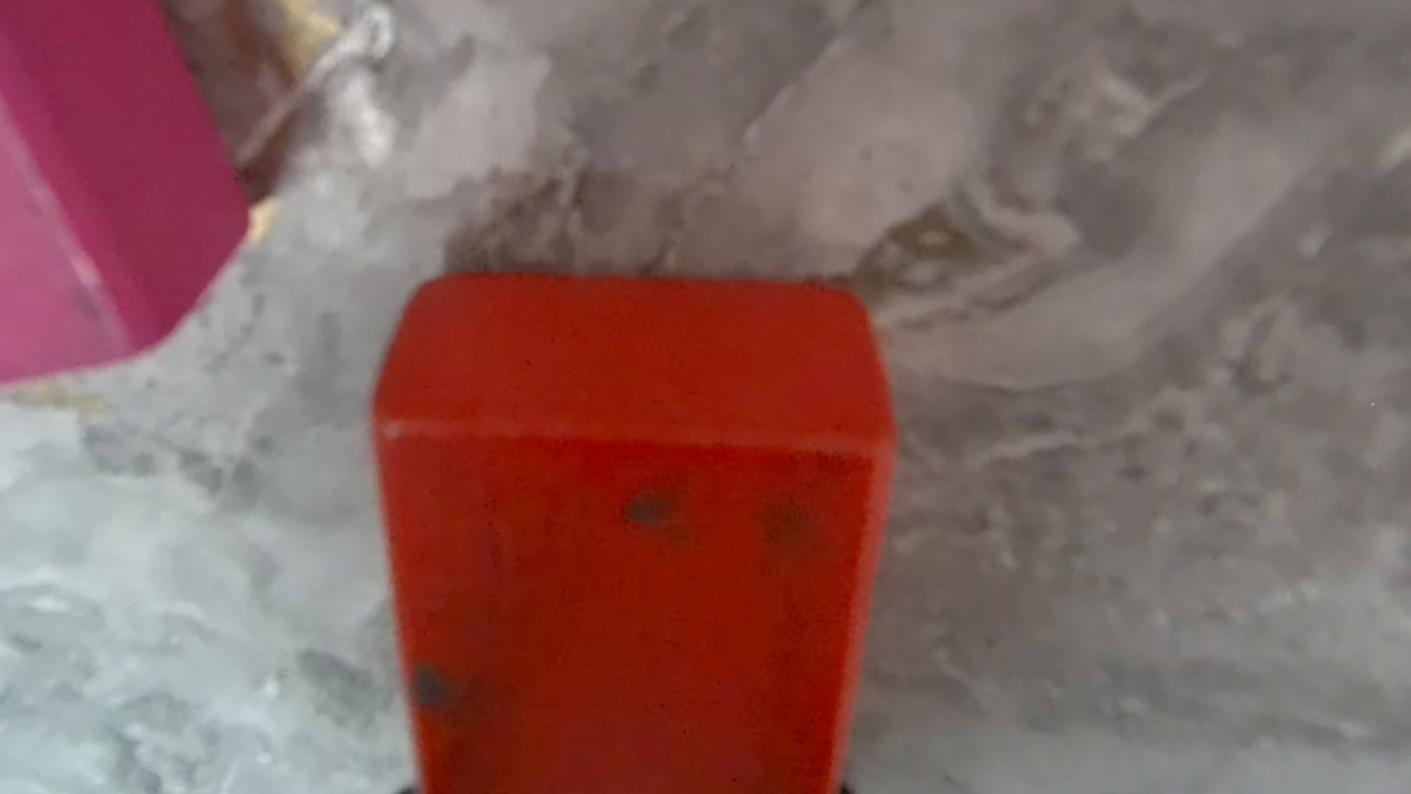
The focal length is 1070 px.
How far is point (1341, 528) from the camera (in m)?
0.07
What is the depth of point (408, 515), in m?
0.06
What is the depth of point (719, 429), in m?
0.06
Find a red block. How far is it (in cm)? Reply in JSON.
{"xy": [640, 445], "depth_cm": 5.8}
